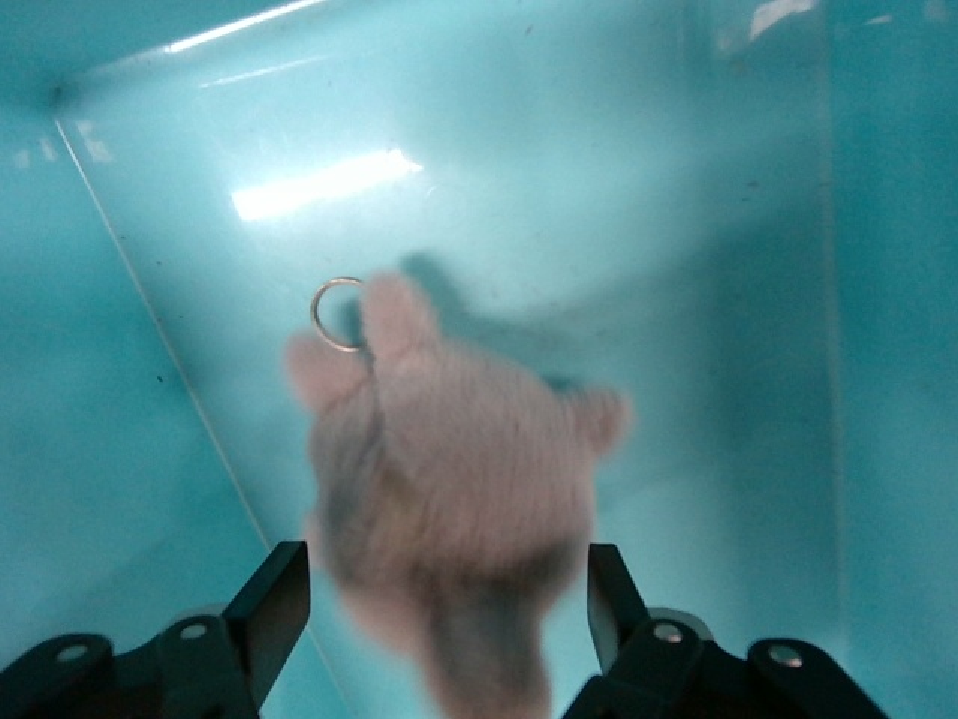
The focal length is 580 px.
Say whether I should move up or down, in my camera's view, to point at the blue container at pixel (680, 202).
Up
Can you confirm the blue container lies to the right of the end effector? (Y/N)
Y
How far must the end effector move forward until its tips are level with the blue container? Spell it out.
Two centimetres
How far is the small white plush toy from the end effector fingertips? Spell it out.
Two centimetres
